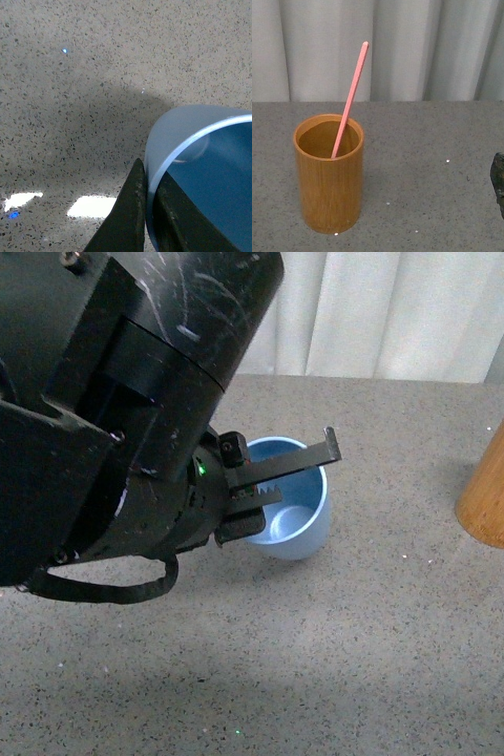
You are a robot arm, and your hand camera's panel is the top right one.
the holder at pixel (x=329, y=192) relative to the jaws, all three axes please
Left 0.5 inches, down 7.9 inches and forward 6.5 inches

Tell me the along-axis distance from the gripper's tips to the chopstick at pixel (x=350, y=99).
Roughly 9.4 inches

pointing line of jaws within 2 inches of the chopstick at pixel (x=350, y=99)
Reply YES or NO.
NO

